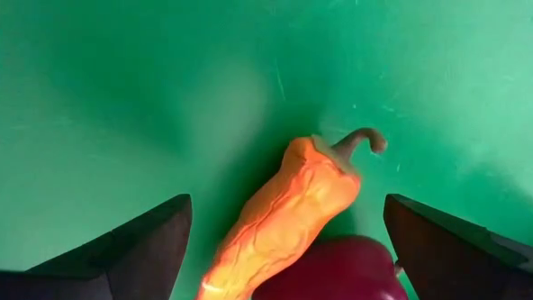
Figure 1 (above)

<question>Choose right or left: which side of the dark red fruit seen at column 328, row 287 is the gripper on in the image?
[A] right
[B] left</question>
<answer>[B]</answer>
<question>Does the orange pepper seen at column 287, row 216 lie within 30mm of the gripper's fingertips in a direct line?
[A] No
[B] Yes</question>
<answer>[B]</answer>
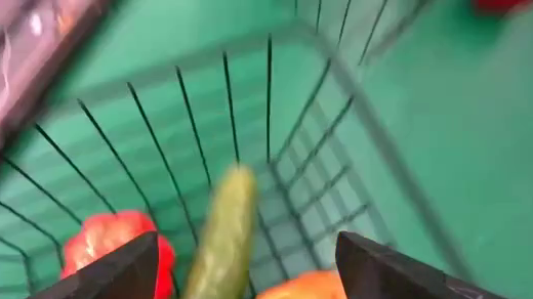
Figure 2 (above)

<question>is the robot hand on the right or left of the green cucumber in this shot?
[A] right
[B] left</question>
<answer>[A]</answer>
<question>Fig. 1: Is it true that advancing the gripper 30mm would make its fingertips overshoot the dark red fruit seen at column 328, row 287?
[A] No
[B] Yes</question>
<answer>[B]</answer>
